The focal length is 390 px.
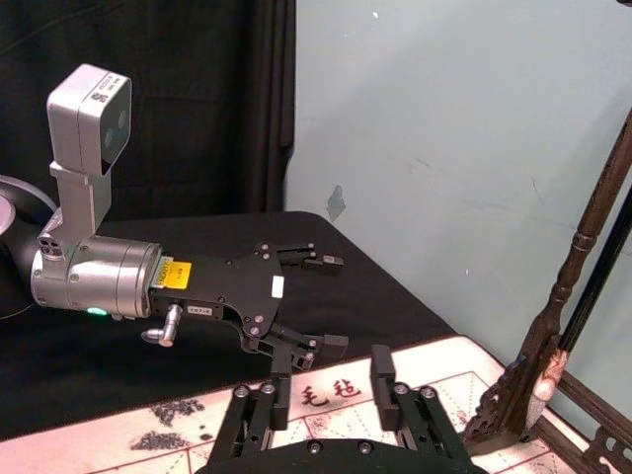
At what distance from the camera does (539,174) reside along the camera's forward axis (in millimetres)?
397

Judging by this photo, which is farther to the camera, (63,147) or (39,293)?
(39,293)

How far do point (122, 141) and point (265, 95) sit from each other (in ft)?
2.150

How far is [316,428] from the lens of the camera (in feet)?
1.126

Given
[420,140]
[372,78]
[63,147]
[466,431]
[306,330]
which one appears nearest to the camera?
[63,147]

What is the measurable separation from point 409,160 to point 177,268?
1.284 feet

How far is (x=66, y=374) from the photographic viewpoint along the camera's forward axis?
356 millimetres

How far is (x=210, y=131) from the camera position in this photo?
0.843 m

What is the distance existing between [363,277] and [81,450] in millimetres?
394

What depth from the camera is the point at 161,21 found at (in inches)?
27.62

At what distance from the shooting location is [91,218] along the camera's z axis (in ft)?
0.752

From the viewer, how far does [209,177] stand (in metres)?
0.887

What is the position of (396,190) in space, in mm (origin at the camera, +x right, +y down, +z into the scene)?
(123, -74, 600)

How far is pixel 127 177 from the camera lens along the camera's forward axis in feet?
2.580

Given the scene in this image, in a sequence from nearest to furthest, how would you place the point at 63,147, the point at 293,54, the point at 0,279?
the point at 63,147 < the point at 0,279 < the point at 293,54

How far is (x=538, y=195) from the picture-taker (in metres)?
0.399

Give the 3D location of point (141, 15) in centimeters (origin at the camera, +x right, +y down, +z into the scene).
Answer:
(-31.1, -39.6, 68.1)

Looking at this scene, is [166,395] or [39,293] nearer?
[39,293]

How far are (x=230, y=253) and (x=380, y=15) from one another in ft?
1.425

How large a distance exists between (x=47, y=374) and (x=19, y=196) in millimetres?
178

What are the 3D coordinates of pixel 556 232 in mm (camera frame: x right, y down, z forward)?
(240, -5, 386)

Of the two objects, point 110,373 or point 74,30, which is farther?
point 74,30

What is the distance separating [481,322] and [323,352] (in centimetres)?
26.7
